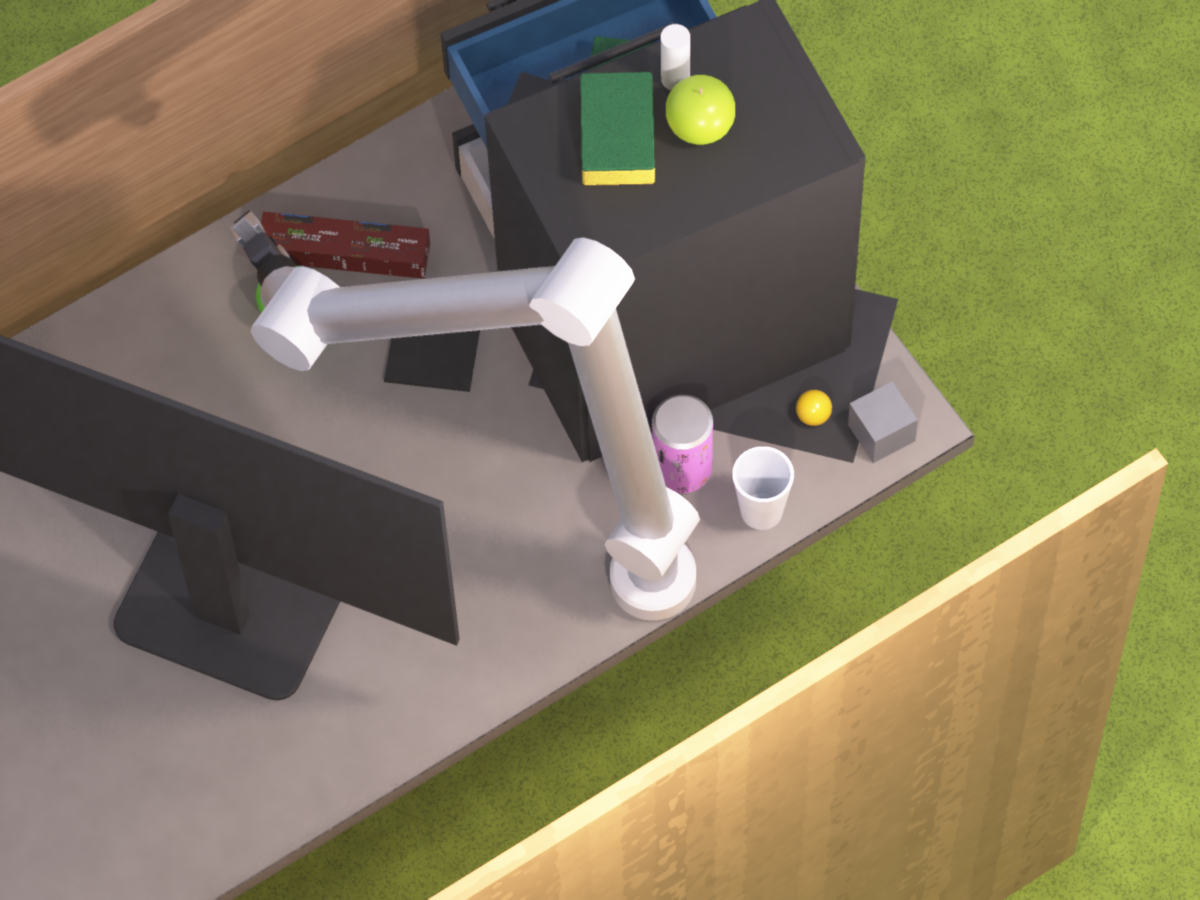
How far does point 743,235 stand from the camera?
441.2 cm

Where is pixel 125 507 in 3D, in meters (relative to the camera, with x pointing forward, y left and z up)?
(4.509, 0.504, -0.061)

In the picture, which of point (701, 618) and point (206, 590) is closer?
point (206, 590)

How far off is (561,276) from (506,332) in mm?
699

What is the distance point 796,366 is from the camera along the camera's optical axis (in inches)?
187.11

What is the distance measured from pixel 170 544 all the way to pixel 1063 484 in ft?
4.465

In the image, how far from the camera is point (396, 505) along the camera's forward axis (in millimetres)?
4198

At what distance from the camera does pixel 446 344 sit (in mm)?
4785

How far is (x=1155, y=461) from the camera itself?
4.270 metres

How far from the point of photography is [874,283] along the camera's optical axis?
5.644 meters

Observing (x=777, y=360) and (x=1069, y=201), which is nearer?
(x=777, y=360)

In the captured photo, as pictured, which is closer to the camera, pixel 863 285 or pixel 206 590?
pixel 206 590

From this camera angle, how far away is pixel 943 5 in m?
5.828

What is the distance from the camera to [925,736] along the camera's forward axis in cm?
453.0

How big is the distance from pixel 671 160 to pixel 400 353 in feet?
1.722

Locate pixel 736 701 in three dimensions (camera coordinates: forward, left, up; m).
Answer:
(5.389, -0.173, -0.319)

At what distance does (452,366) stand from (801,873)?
2.258ft

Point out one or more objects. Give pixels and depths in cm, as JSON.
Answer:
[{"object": "can", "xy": [683, 442], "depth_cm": 459.7}, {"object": "ball", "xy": [813, 407], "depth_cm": 470.5}]
